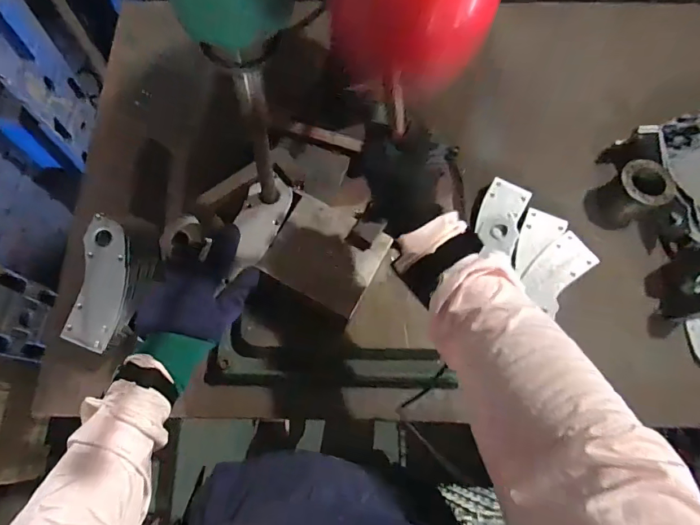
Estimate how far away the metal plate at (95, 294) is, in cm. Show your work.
Edges: (118, 222), (88, 350)
Physical size: about 17.9 cm
Size in pixels = sqrt((118 - 88)^2 + (350 - 222)^2) = 131 px
Focal length: about 430 px
Distance from the camera = focal length * physical size / size in pixels = 430 * 17.9 / 131 = 58.8 cm
